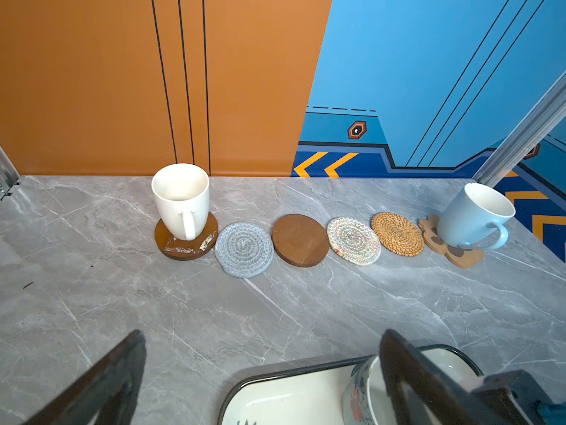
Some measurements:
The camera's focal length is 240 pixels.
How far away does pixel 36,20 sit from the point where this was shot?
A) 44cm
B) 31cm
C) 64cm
B)
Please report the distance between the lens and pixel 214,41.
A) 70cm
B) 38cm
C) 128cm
B)
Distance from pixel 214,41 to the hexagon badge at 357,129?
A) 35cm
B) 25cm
A)
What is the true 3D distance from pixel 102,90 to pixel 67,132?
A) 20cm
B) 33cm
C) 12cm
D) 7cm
C)
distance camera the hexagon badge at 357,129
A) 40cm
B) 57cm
B)
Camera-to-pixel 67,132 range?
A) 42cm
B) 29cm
A)
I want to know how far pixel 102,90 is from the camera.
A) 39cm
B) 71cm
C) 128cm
A)
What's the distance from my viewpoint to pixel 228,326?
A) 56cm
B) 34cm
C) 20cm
B)
